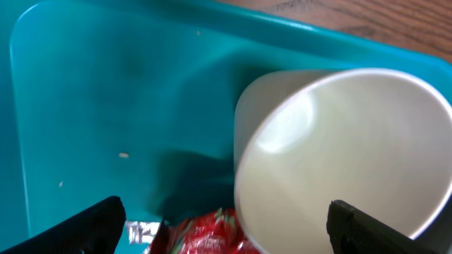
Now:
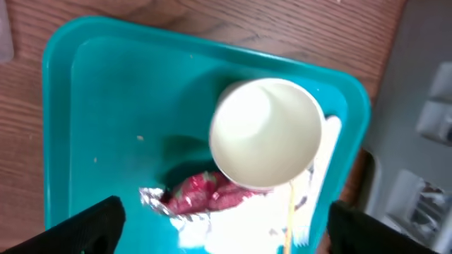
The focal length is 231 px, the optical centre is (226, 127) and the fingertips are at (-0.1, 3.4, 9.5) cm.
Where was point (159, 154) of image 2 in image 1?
[153, 177]
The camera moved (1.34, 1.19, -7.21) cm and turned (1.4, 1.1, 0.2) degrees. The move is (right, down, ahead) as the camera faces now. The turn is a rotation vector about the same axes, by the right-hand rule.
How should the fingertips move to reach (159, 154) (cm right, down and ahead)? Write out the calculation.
Same point in image 1: (153, 177)
Lens distortion: small
Corrected for the turn = (153, 177) rotated by (-1.4, -1.1, -0.2) degrees = (148, 184)
Disparity in y = 184 - 154 = 30 px
Pixels from centre = 184 - 127 = 57 px
Depth = (focal length * move down - pixels from centre * move ahead) / disparity = (231 * 1.19 - 57 * (-7.21)) / 30 = (274.89 - (-410.97)) / 30 = 685.86 / 30 = 22.9 cm
Right of the camera = (x - centre x) * depth / focal length = (159 - 226) * 22.9 / 231 = -6.6 cm
Down from the camera = (y - centre y) * depth / focal length = (154 - 127) * 22.9 / 231 = 2.7 cm
From the fingertips = (right, down, depth) - fingertips = (-6.6, 2.7, 22.9) - (-0.1, 3.4, 9.5) = (-6.5, -0.7, 13.4) cm
Between the fingers? no
